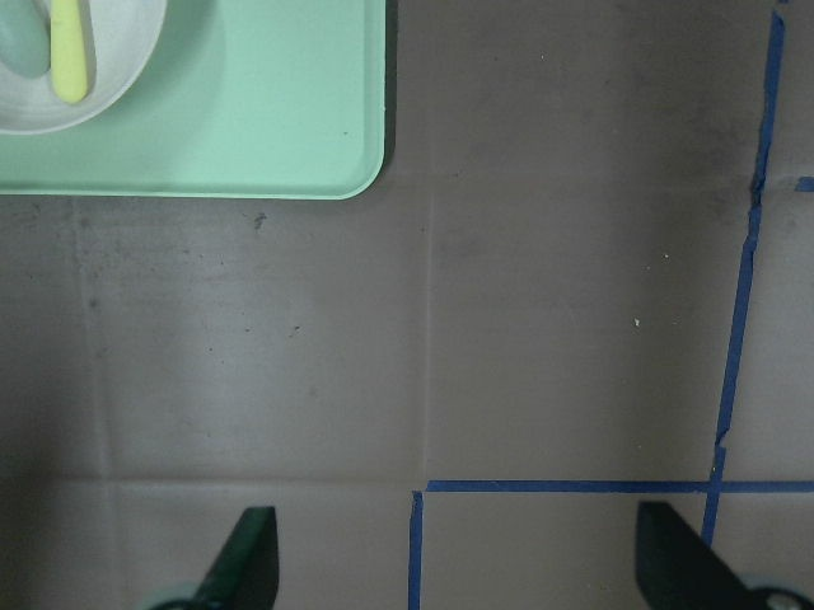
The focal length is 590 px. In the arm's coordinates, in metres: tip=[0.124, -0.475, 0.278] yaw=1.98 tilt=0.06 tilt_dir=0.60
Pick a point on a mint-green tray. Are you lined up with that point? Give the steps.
Mint-green tray: pixel (256, 101)
Where the gripper would land: (424, 324)
Gap right in the image ≈ -0.110 m
Gap up in the image ≈ 0.158 m
Image right, in the arm's axes = (cos(yaw), sin(yaw)) = (cos(1.98), sin(1.98)) = (-0.398, 0.917)
Image up, in the arm's axes = (-sin(yaw), cos(yaw)) = (-0.917, -0.398)
Move = gap right * image right + gap up * image up = -0.110 * (-0.398, 0.917) + 0.158 * (-0.917, -0.398) = (-0.101, -0.164) m
Target = tip + move = (0.124, -0.475) + (-0.101, -0.164) = (0.023, -0.639) m
Distance to move = sqrt((-0.101)^2 + (-0.164)^2) = 0.193 m
Lined up (within 0.02 m)? 0.193 >= 0.02, so no
